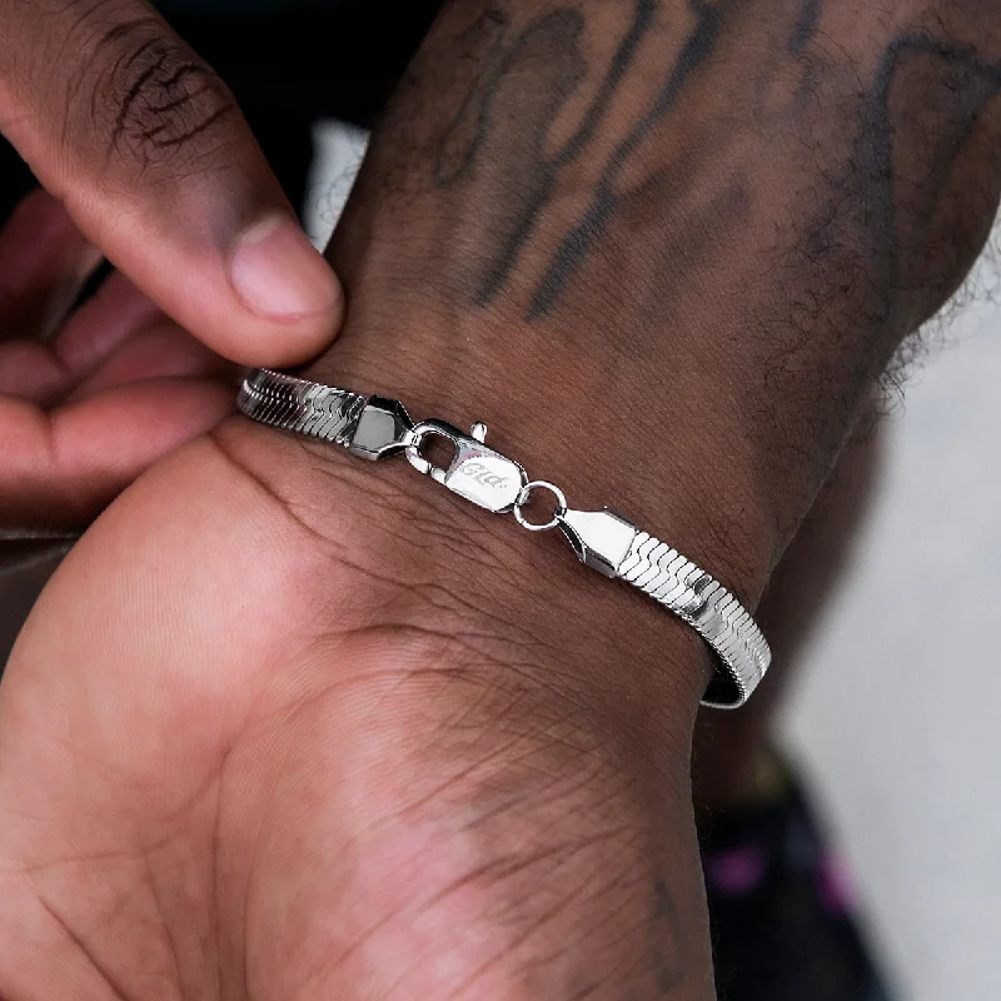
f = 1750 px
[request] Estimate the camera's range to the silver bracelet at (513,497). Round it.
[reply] Estimated at 20 cm.
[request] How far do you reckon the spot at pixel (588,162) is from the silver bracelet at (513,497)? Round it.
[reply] Looks like 5 cm.
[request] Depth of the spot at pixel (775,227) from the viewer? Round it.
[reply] I'd estimate 22 cm.
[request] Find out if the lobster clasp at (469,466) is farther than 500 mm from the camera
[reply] nope
